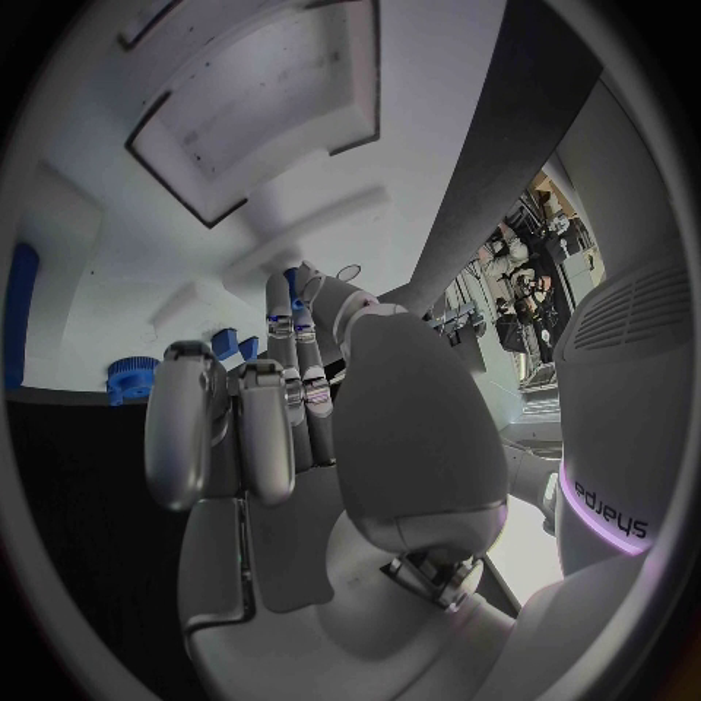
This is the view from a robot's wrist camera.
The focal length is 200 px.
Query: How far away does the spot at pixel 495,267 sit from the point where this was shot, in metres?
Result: approx. 2.114 m
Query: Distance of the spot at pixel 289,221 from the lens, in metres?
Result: approx. 0.097 m
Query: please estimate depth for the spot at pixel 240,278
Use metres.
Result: approx. 0.111 m
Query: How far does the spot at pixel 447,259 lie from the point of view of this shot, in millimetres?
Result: approx. 246 mm
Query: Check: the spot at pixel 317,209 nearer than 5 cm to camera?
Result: no
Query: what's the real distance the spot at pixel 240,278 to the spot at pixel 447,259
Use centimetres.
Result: approx. 26.0 cm
